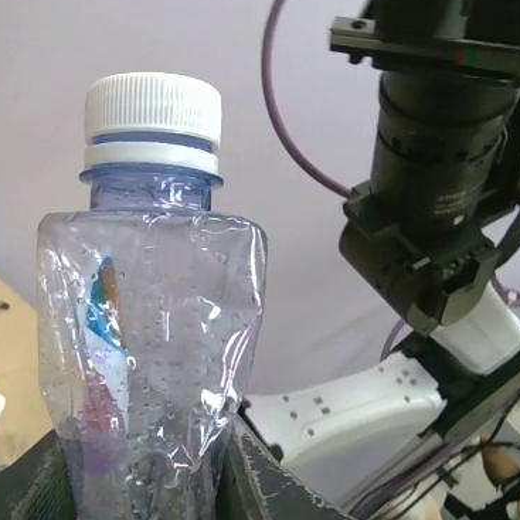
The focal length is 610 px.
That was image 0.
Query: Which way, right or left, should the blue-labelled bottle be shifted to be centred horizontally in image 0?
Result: Right
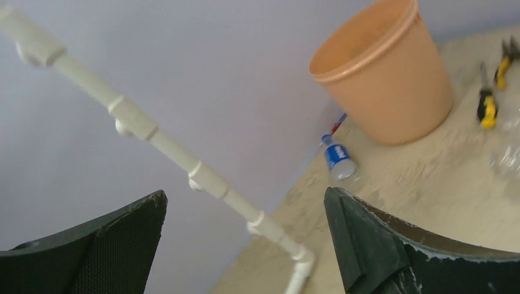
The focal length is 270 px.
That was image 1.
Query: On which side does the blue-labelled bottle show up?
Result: Right
